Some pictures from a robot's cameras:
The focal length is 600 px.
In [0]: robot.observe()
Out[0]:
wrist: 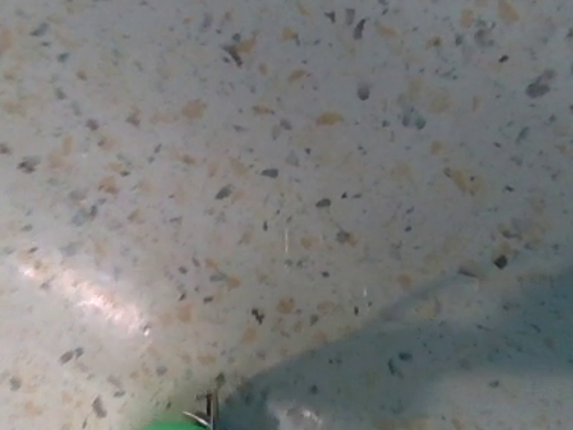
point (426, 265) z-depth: 4.0 in
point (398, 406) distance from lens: 4.2 in
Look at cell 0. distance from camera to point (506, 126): 3.8 in
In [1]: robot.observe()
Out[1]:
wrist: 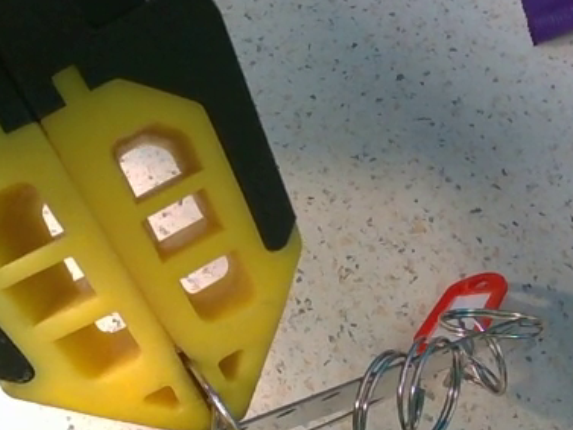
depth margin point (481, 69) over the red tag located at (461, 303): 2.2 in
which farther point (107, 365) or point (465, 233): Point (465, 233)
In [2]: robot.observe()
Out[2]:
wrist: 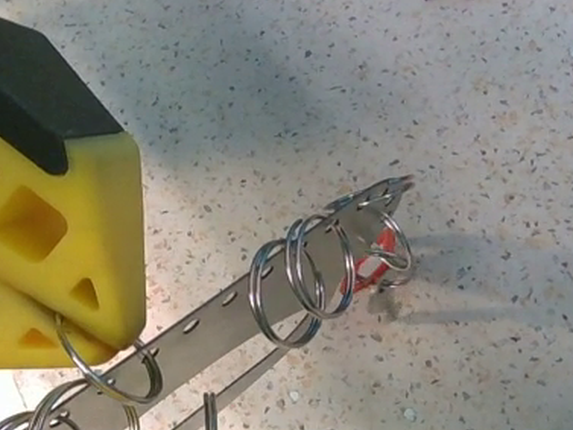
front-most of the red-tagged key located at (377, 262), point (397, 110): The red-tagged key located at (377, 262)
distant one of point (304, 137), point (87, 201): Point (304, 137)
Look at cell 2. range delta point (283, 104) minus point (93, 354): 7.3 in
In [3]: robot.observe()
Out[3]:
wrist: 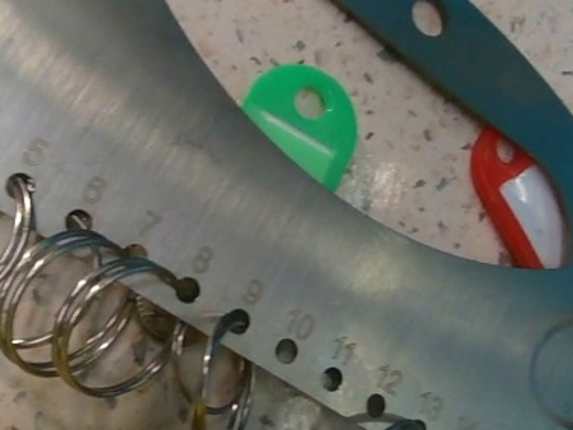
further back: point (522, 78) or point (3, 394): Point (522, 78)
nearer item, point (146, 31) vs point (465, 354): Point (146, 31)
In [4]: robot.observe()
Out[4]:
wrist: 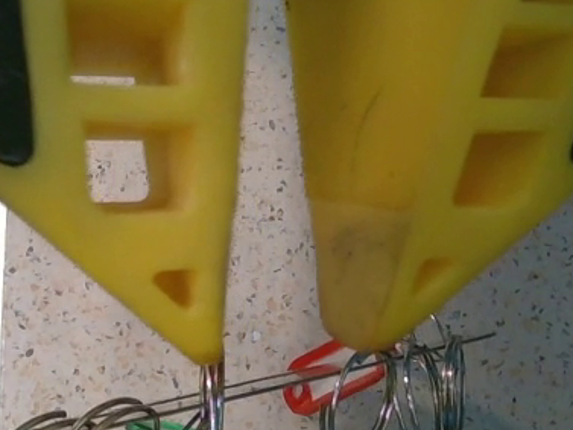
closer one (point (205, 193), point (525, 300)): Point (205, 193)
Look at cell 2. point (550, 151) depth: 10.1 in
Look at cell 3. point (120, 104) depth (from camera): 3.8 in
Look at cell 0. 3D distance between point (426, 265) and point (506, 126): 1.0 in
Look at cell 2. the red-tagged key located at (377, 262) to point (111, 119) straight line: 5.8 in
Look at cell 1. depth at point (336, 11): 11.9 in
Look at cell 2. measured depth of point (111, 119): 4.4 in
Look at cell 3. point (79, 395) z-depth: 3.6 in
